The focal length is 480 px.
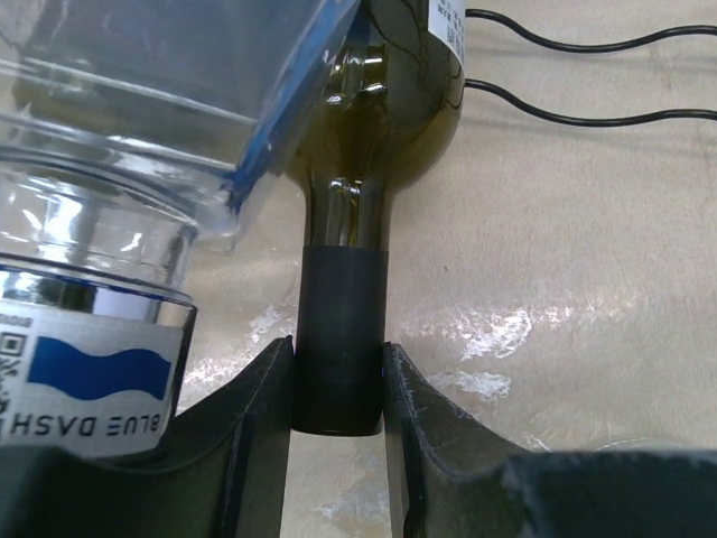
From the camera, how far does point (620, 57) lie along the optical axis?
218 mm

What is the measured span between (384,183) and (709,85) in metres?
0.174

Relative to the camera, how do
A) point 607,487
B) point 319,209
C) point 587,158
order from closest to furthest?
point 607,487
point 319,209
point 587,158

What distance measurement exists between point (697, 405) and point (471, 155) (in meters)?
0.138

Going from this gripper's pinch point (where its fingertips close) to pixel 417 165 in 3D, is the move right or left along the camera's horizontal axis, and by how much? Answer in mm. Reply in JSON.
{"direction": "right", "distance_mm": 24}

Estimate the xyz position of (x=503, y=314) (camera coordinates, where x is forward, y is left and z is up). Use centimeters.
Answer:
(20.2, -6.1, -1.9)

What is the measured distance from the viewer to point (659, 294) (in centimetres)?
19.7

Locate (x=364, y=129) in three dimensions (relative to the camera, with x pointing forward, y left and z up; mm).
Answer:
(134, -2, 39)

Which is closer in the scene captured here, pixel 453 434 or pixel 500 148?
pixel 453 434

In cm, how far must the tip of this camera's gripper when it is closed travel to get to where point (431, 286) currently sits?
7.3

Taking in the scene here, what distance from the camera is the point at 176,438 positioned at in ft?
0.255

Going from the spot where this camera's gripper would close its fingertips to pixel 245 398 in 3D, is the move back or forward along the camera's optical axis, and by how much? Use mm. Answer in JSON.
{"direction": "back", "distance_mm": 50}

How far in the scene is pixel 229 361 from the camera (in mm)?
210

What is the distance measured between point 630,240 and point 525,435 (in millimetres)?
93

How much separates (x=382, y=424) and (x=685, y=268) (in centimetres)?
14.7

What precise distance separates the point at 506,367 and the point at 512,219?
0.209 ft

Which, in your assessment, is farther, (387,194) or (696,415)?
(696,415)

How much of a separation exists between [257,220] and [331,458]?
0.109 meters

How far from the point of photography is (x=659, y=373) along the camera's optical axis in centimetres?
19.1

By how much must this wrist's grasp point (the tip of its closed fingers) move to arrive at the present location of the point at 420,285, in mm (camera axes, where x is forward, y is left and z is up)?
(60, -33, 19)

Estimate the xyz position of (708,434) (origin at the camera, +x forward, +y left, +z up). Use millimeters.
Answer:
(185, -137, -65)

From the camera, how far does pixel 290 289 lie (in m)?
0.213

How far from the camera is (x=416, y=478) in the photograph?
61 mm

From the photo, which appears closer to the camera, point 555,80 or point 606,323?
point 606,323

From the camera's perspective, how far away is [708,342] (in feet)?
0.627

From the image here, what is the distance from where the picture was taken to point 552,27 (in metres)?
0.224

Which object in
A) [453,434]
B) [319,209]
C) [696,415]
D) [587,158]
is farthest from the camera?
[587,158]
